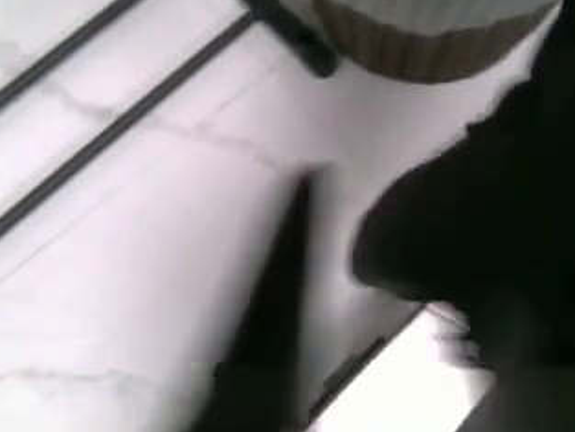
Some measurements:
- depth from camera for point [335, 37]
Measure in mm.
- Along the camera's viewing axis, point [335, 37] is 801mm out.
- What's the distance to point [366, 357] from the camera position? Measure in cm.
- Seen from the camera, point [366, 357] lies at a depth of 51.1cm.
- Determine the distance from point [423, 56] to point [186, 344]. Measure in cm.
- A string stretched from point [423, 56] to point [186, 344] would measure 47.2cm.
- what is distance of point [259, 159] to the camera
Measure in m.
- The depth of point [259, 159] is 0.818m.
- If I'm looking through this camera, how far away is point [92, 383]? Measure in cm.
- The estimated depth of point [92, 383] from the camera is 75.2cm.
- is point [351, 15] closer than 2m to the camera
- yes
